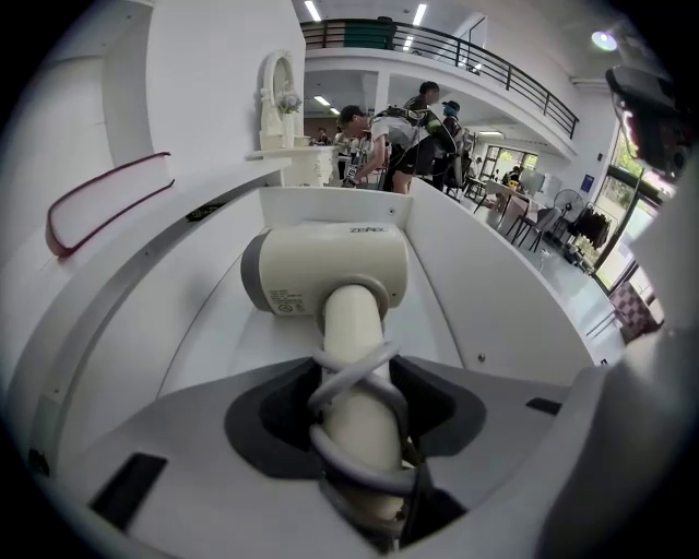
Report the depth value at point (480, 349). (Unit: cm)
10.7 centimetres, roughly.

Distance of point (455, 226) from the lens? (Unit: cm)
Roughly 15.2 centimetres.

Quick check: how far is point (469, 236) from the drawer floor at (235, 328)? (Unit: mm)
I'd say 242 millimetres.

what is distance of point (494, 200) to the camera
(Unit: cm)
321.1 centimetres.

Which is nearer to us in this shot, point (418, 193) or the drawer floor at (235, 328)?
The drawer floor at (235, 328).

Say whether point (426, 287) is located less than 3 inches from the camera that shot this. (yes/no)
No

